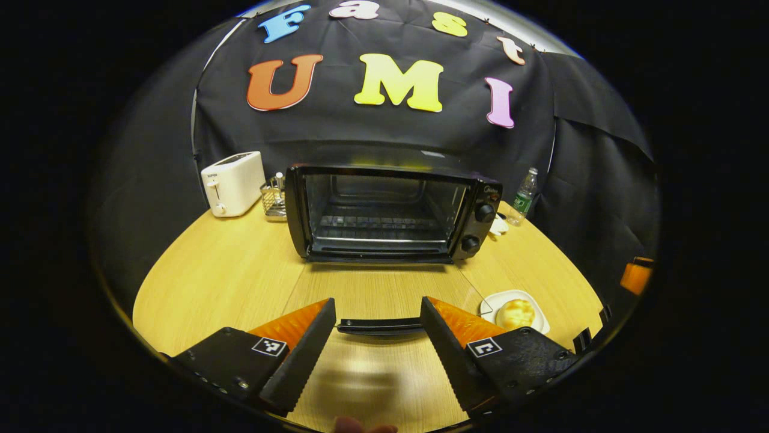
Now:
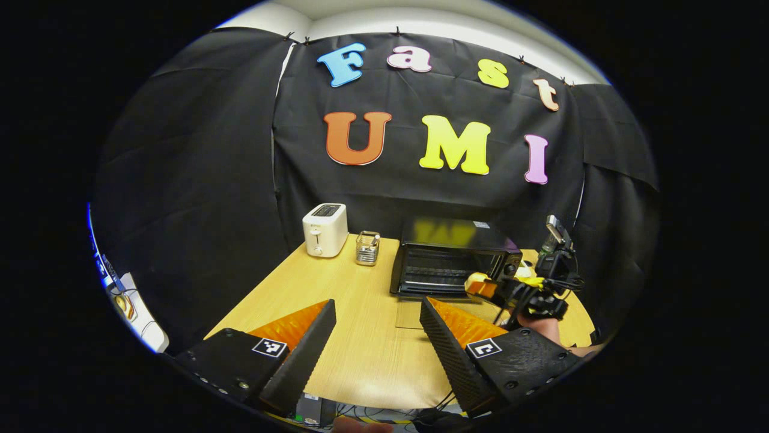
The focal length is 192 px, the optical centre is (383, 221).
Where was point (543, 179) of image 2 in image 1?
[509, 123]
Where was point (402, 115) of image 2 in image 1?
[336, 55]
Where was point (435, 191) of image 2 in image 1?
[375, 130]
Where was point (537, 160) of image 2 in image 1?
[501, 103]
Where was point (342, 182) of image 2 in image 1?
[262, 130]
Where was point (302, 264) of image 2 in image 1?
[204, 229]
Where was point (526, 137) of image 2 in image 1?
[487, 79]
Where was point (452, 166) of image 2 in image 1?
[395, 101]
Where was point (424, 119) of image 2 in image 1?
[362, 57]
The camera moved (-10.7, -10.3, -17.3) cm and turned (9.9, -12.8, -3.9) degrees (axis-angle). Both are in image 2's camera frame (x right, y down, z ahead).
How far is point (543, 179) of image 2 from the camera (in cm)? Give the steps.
Match in image 1: (509, 123)
Lens distortion: too large to triangulate
Depth ≈ 73.6 cm
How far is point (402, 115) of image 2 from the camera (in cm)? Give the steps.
Match in image 1: (336, 55)
Lens distortion: too large to triangulate
Depth ≈ 78.2 cm
